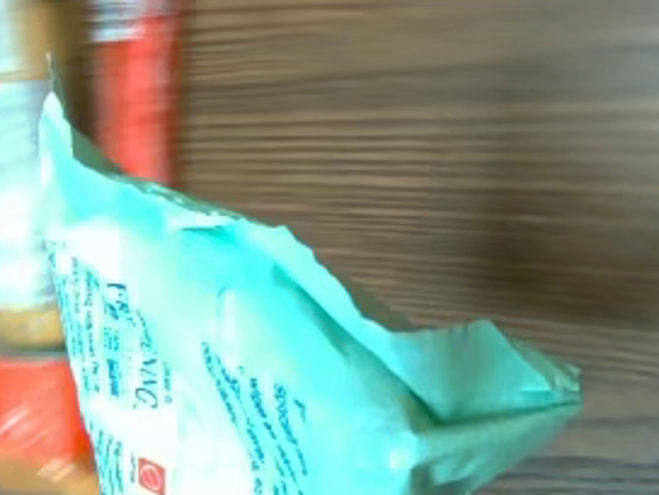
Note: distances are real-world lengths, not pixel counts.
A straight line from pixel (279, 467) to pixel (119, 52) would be 21.3 centimetres long.
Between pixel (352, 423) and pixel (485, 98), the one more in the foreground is pixel (352, 423).
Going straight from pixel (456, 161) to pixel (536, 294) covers 4.5 centimetres.
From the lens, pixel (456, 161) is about 23.0 centimetres away.
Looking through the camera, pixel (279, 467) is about 9.7 centimetres away.
